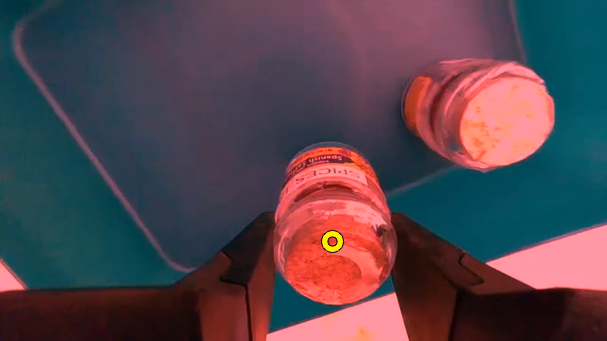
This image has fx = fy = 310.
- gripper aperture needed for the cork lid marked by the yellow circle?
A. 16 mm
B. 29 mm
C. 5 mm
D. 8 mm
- B.
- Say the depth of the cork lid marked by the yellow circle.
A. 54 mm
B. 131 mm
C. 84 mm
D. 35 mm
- C.
